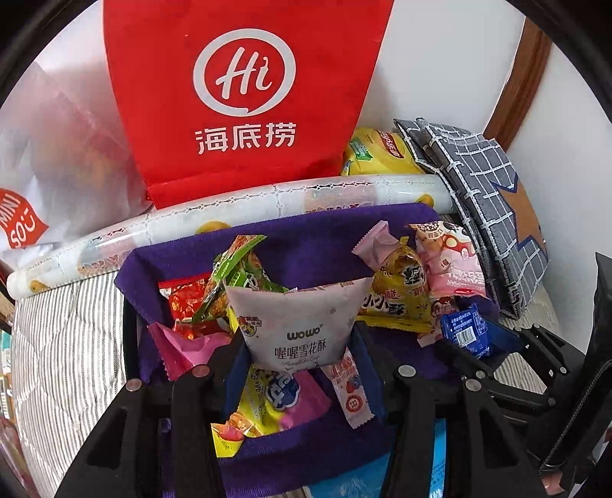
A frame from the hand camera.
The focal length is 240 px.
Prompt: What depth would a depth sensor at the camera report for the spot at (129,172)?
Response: approx. 20.4 centimeters

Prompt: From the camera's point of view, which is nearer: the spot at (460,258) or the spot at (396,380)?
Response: the spot at (396,380)

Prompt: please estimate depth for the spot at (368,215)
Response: approx. 23.3 centimeters

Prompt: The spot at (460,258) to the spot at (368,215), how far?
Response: approx. 10.4 centimeters

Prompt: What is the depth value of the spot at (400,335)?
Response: approx. 19.1 centimeters

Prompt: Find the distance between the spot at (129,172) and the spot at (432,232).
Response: approx. 33.1 centimeters

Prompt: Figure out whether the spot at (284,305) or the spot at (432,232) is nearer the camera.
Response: the spot at (284,305)

